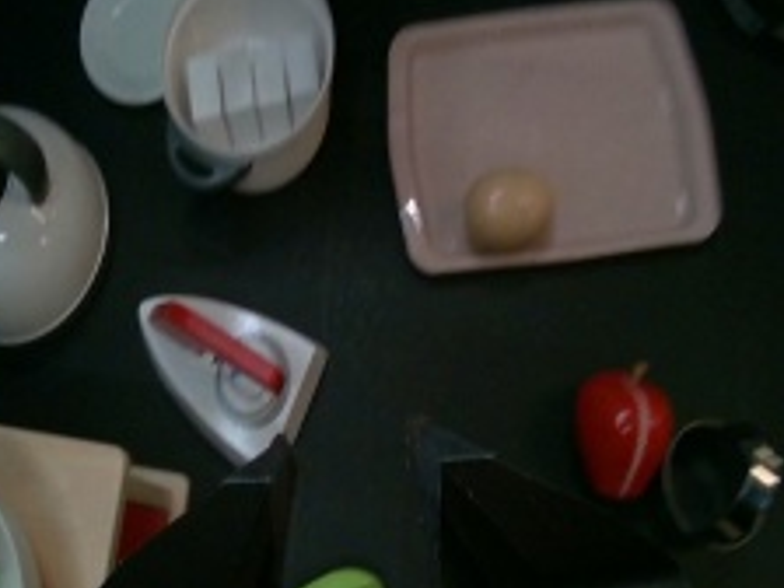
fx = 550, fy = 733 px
Longest side of the pink tray — how long, in inches? Roughly is fine.
=> 9 inches
How much distance lies between the toy iron at pixel (236, 365) and the pink tray at pixel (558, 120), point to point, in inches? Roughly is fine.
=> 11 inches
Work out whether the pink tray or the toy iron is the more distant one.
=> The pink tray
